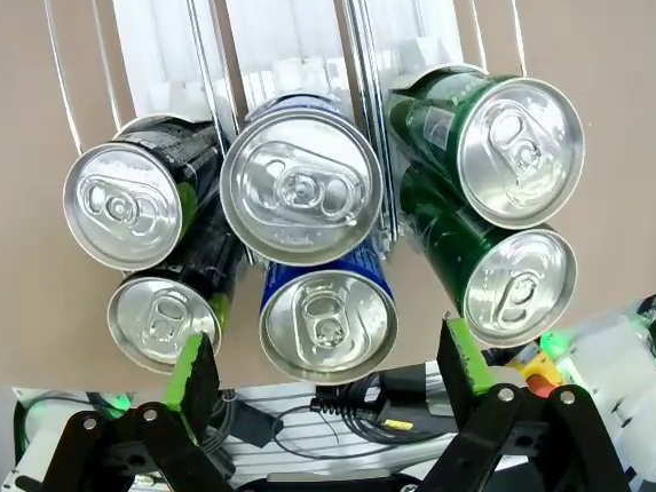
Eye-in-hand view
1. For my lab report, what is the width of the blue can seen at (299, 185)? Report lengths in mm.
51
2. Which object, the blue can seen at (299, 185) or the black can seen at (125, 203), has more distance to the camera?
black can
